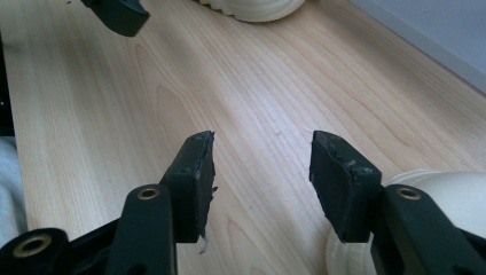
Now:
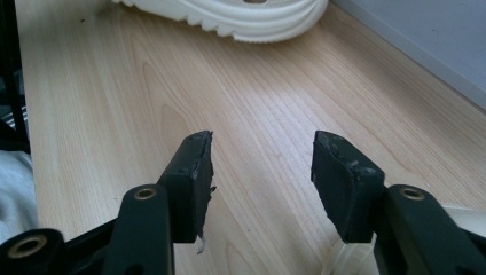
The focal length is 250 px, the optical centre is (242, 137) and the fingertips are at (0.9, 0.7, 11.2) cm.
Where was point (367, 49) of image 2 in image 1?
[361, 30]
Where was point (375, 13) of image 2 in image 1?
out of view
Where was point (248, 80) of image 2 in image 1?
[245, 61]
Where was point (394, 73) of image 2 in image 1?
[389, 53]
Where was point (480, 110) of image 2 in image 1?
[471, 87]
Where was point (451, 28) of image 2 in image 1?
[442, 10]
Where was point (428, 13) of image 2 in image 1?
out of view
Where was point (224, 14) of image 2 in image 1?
out of view
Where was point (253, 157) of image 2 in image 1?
[253, 135]
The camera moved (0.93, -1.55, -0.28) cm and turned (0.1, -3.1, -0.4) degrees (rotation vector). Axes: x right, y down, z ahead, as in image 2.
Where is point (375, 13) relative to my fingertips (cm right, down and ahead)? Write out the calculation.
Same point in image 1: out of view, so can't triangulate
Depth by eye ≈ 21.0 cm
Right of the camera ≈ 11.3 cm
Down from the camera ≈ -10.5 cm
Offset = (right, down, depth) − fingertips = (11.3, -10.5, 21.0) − (0.9, 0.7, 11.2) = (10.4, -11.2, 9.8) cm
Between the fingers? no
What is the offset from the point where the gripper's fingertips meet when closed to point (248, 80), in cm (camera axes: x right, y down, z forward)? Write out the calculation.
Same point in image 1: (245, 61)
Lens distortion: small
Without the rotation = (245, 61) rotated by (-0.1, 3.1, 0.4) degrees = (259, 61)
Shift in y = 61 − 80 = -19 px
Pixels from centre = 61 − 137 = -76 px
Depth = (focal length × move down − pixels from centre × move ahead) / shift = (250 × (-1.55) − (-76) × (-0.28)) / (-19) = (-387.5 − 21.28) / (-19) = -408.78 / (-19) = 21.5 cm
Right of the camera = (x − centre x) × depth / focal length = (248 − 242) × 21.5 / 250 = 0.5 cm
Down from the camera = (y − centre y) × depth / focal length = (80 − 137) × 21.5 / 250 = -4.9 cm
Offset = (right, down, depth) − fingertips = (0.5, -4.9, 21.5) − (0.9, 0.7, 11.2) = (-0.4, -5.6, 10.3) cm
Between the fingers? no
